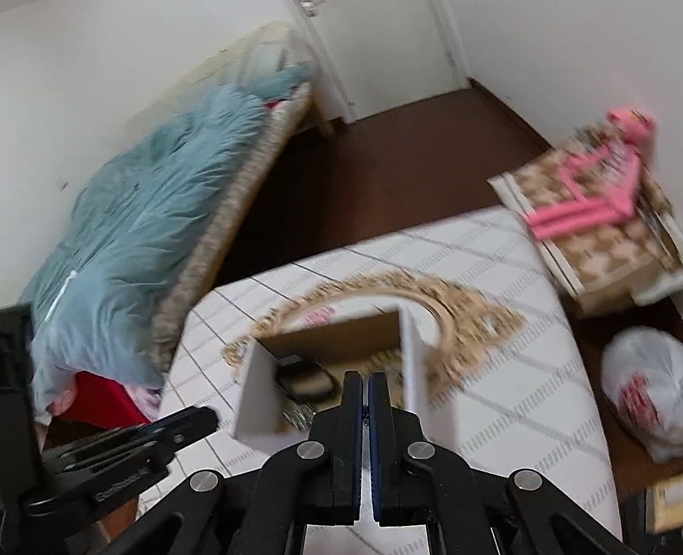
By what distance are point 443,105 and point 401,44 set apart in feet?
1.694

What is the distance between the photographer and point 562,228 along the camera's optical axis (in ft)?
2.117

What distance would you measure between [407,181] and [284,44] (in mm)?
1280

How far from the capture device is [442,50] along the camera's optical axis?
189.3 cm

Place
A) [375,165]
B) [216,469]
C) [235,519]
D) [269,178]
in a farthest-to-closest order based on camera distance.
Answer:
[269,178] → [375,165] → [216,469] → [235,519]

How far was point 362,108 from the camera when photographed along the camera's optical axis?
227.7 cm

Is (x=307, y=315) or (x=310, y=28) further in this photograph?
(x=310, y=28)

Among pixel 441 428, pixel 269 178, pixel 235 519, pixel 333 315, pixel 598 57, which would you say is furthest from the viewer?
pixel 269 178

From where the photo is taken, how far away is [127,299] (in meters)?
0.579

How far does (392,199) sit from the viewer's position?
1.427m

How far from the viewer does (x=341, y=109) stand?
2.288 metres

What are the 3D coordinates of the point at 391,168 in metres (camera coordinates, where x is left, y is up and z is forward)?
(-0.240, 0.540, 1.625)

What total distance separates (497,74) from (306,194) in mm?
1220

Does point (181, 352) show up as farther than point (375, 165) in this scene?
No

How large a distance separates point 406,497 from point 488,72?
2106mm

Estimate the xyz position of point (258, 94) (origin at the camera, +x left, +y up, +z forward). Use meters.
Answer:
(0.462, 0.993, 1.644)

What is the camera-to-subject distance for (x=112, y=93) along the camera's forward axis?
205.6 centimetres

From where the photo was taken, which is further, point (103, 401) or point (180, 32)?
point (180, 32)

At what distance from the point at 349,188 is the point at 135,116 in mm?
2024

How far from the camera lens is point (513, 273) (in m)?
0.374

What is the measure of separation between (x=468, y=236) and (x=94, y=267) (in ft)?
2.373

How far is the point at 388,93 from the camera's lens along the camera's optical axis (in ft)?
7.141

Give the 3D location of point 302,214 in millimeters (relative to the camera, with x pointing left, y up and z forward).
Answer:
(192, 305, 1655)
